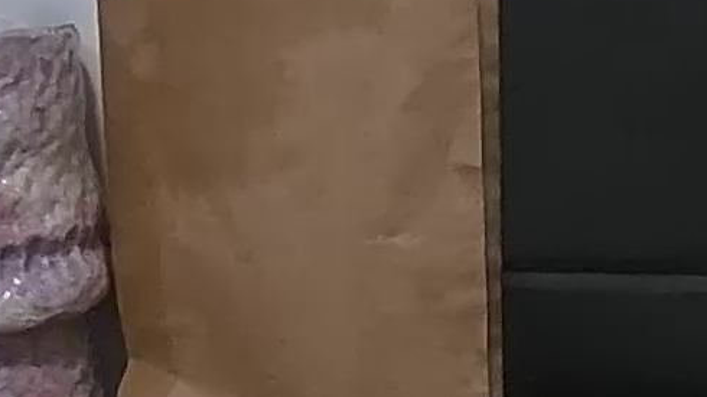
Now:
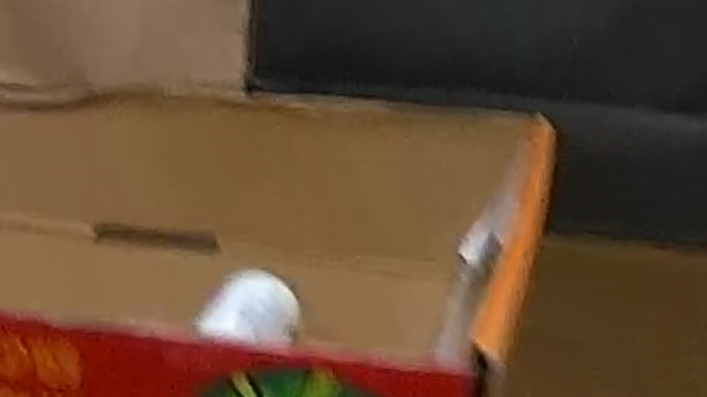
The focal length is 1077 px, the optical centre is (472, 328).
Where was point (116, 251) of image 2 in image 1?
out of view
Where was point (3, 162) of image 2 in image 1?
out of view
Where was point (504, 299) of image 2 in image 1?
out of view
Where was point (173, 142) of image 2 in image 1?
out of view
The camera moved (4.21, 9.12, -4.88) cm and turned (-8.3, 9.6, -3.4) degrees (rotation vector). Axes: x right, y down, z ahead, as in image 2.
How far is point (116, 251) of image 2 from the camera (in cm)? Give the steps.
In image 1: out of view, so can't triangulate
Depth by eye ≈ 44.8 cm
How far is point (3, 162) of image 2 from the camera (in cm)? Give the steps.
In image 1: out of view, so can't triangulate
Depth by eye ≈ 45.5 cm
